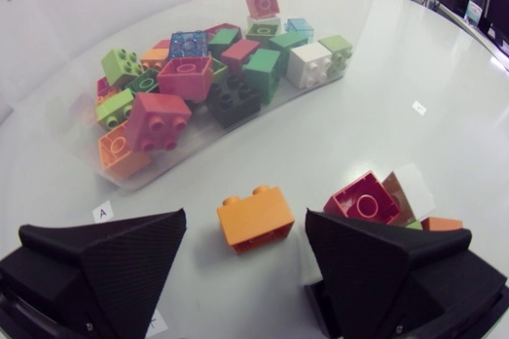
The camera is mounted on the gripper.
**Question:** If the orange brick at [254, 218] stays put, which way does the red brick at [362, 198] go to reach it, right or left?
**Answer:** left

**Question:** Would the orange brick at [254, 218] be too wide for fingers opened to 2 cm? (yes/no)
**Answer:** yes

